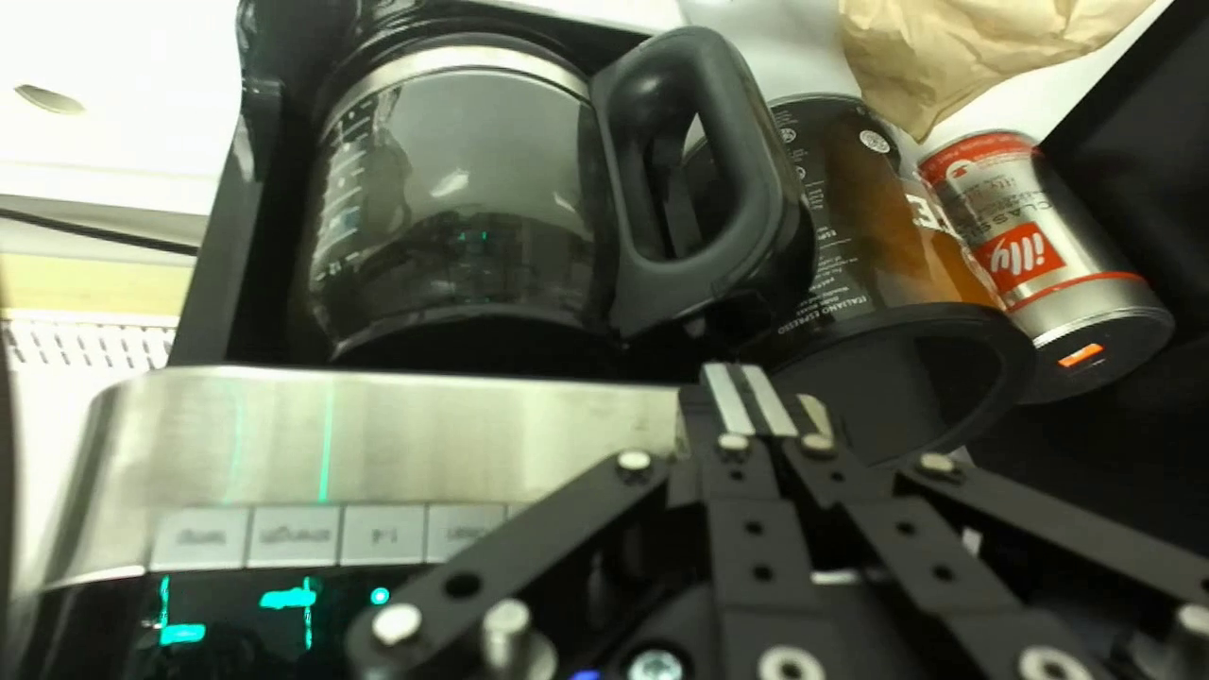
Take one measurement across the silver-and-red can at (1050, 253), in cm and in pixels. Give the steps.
True size ≈ 15.5 cm
Edge pixels: (995, 131), (1109, 382)
Size in the image = √((1109 − 995)² + (382 − 131)²) = 276 px
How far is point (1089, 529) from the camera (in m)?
0.11
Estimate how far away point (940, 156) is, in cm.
41.2
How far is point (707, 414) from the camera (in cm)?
14.8
